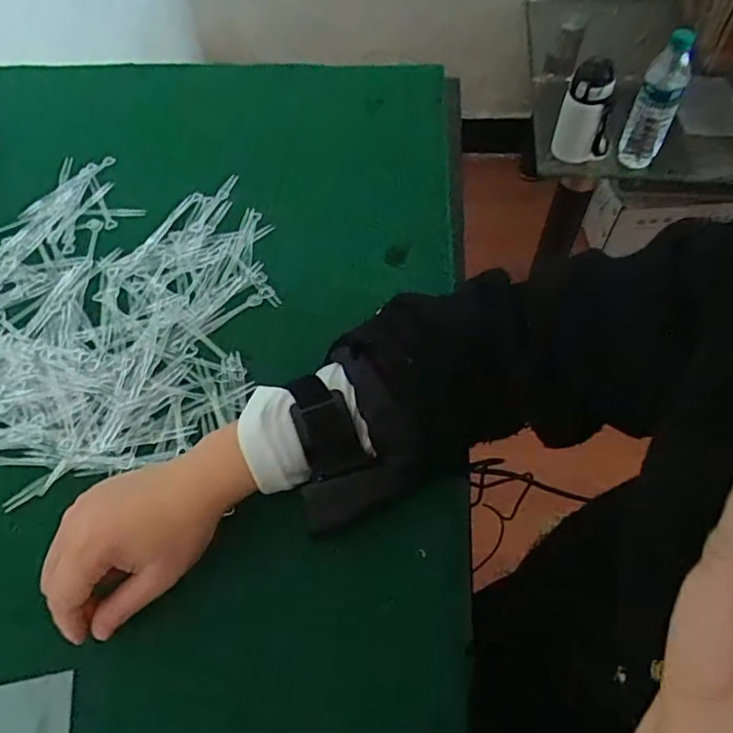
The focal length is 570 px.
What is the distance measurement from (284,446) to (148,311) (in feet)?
0.669

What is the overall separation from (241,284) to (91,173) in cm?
22.6

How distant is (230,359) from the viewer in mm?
455

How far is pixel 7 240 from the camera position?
0.530m

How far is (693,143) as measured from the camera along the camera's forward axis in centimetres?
99.4

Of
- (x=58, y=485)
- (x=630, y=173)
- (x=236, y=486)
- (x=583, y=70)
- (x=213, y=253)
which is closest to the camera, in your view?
(x=236, y=486)

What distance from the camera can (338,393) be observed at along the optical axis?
366mm

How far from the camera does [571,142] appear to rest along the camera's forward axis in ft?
3.222

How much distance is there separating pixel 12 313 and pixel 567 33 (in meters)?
1.345

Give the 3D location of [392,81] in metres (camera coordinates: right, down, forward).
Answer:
(0.029, -0.321, 0.646)

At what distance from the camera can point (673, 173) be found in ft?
3.341

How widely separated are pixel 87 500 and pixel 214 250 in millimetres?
256

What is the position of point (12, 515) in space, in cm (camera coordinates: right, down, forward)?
(-24.6, 10.3, 39.9)

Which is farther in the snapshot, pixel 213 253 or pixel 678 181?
pixel 678 181

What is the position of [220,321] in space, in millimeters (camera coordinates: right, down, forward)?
(-120, -37, 474)

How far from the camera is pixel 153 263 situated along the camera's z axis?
0.508m

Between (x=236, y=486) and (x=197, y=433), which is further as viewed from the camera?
(x=197, y=433)

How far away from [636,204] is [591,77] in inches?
17.99

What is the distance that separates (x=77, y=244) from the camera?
532 millimetres

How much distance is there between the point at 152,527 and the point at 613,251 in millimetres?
1314

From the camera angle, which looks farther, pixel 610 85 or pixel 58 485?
pixel 610 85

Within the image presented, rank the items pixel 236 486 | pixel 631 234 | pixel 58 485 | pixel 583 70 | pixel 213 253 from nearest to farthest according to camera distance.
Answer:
pixel 236 486, pixel 58 485, pixel 213 253, pixel 583 70, pixel 631 234

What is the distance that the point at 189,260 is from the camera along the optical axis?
0.507 meters
